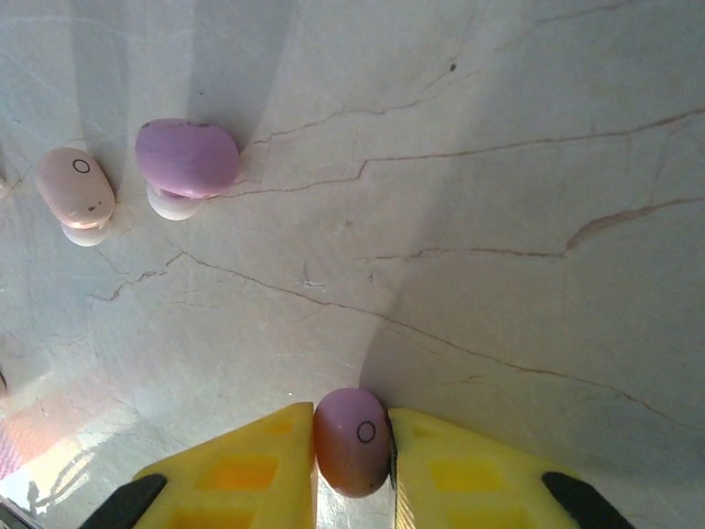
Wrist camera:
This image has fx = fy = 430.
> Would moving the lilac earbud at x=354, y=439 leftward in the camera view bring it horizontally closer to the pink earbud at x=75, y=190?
yes
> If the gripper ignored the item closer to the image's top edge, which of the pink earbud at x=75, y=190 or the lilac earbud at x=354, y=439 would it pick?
the lilac earbud
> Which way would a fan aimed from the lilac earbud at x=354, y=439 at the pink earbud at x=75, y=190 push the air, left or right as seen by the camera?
left
